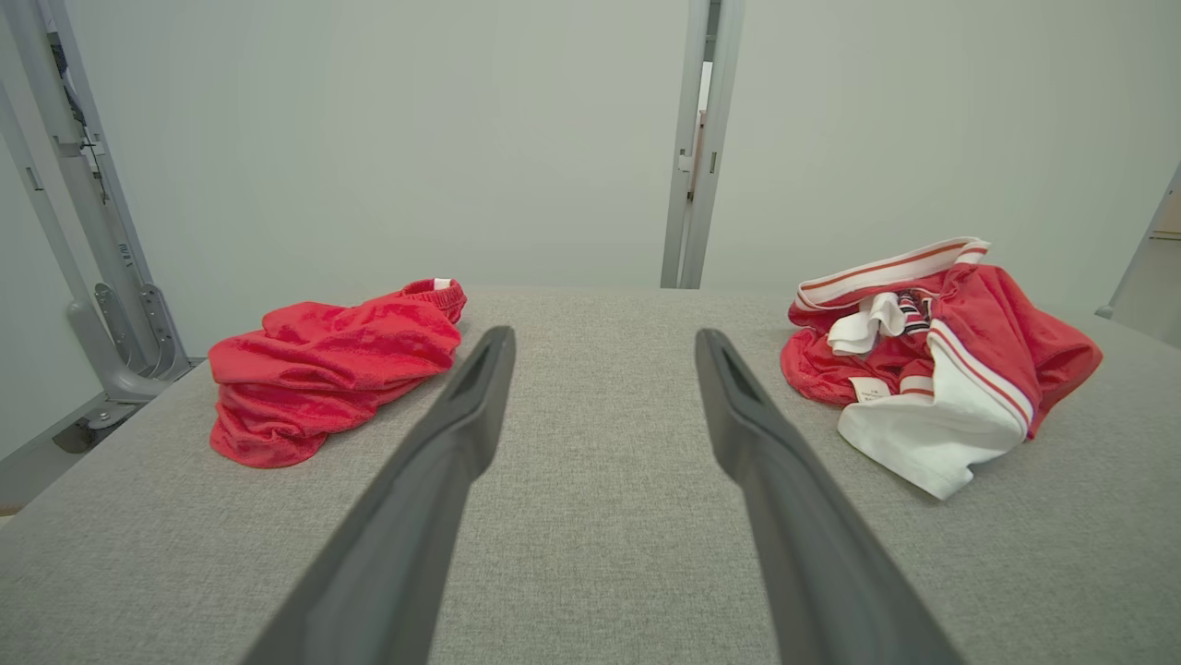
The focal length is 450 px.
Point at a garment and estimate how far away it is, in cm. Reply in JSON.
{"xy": [912, 320], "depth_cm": 31.7}
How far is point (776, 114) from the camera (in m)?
0.76
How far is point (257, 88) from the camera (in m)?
0.71
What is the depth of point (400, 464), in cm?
7.0
